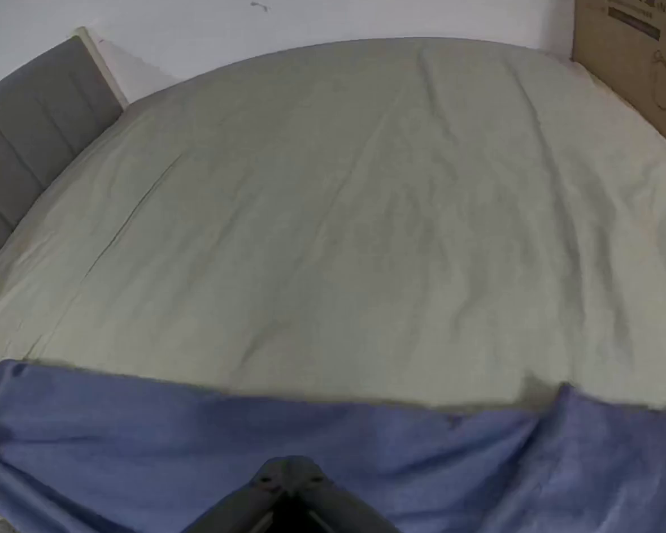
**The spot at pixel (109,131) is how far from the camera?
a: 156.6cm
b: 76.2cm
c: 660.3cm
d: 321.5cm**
b

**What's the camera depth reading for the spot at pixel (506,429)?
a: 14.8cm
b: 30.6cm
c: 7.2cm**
a

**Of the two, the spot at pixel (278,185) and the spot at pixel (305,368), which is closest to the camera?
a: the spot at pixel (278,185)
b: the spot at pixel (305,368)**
b

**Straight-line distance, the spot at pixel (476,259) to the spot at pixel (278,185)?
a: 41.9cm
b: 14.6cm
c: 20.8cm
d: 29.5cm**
c

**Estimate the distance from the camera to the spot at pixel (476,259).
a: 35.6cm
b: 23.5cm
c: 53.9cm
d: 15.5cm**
b

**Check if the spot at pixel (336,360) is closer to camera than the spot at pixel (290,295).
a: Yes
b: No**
a

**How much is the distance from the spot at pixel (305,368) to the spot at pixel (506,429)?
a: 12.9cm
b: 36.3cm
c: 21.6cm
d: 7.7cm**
a

